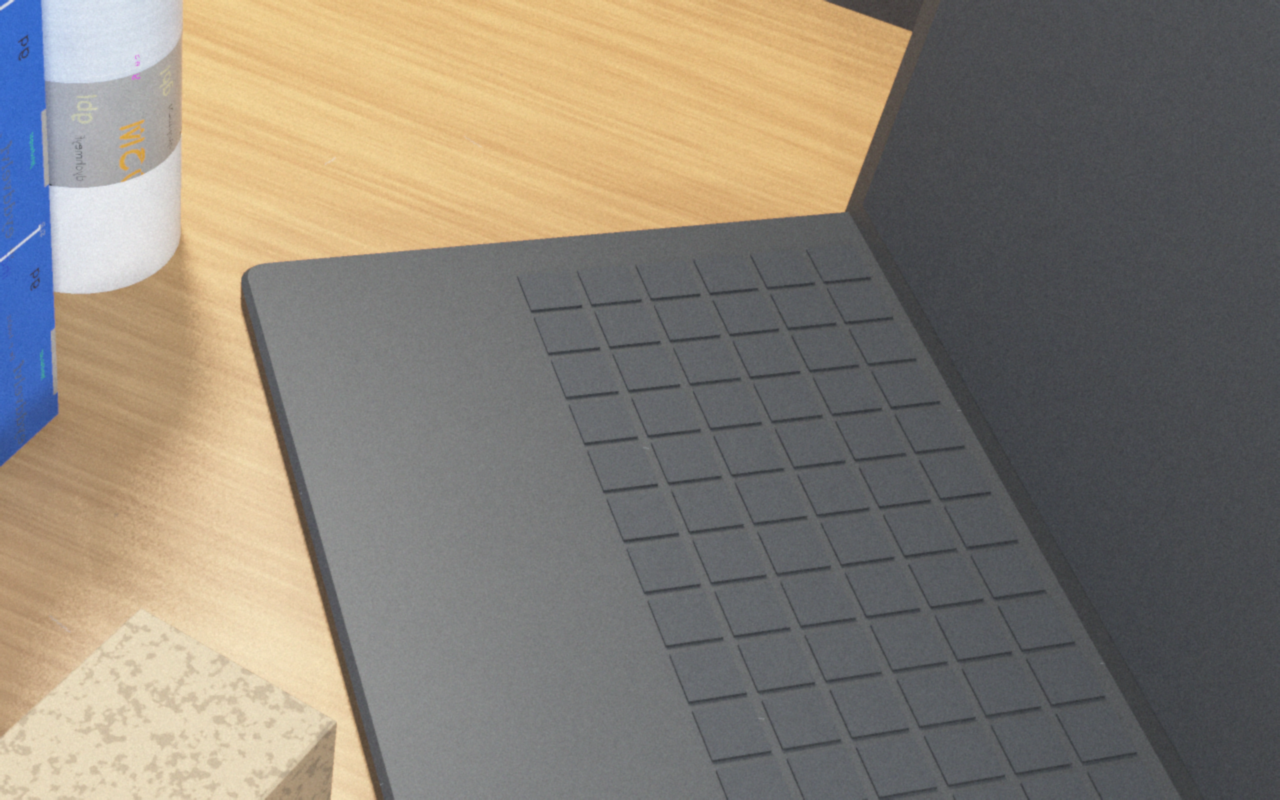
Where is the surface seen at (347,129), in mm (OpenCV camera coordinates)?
(-97, -89, 763)

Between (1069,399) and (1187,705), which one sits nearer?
(1187,705)

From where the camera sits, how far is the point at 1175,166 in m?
0.583

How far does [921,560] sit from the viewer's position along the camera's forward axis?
638 millimetres

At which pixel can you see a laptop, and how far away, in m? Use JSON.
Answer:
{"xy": [834, 454], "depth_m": 0.663}

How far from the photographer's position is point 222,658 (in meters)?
0.507

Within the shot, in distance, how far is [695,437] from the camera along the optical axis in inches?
25.98

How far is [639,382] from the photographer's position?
0.674m

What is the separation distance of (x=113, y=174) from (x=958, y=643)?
0.893 ft

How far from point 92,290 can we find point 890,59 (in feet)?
1.014

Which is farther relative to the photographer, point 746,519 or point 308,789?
point 746,519

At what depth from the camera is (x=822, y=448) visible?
2.179ft

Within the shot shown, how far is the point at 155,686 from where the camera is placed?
49.9cm

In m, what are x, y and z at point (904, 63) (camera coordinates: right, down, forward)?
(0.081, -0.104, 0.712)

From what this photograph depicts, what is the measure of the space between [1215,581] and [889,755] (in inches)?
3.63

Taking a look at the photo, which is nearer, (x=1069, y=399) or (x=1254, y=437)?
(x=1254, y=437)

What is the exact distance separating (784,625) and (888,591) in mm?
33

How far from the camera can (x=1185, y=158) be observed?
1.899 ft
